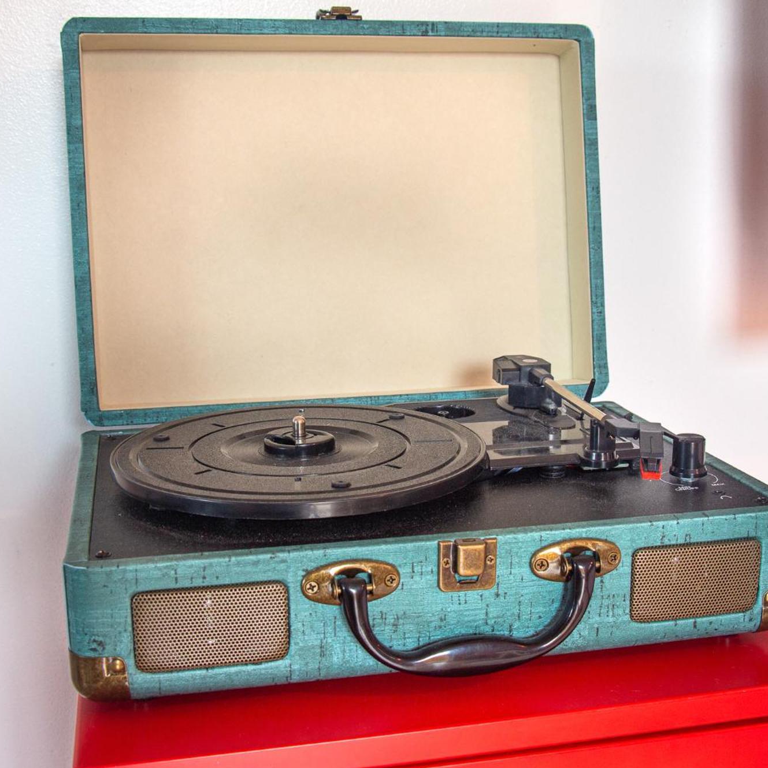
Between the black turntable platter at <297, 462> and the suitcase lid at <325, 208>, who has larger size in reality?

suitcase lid

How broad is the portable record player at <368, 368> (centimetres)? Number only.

37.9

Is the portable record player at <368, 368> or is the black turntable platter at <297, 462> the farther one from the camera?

portable record player

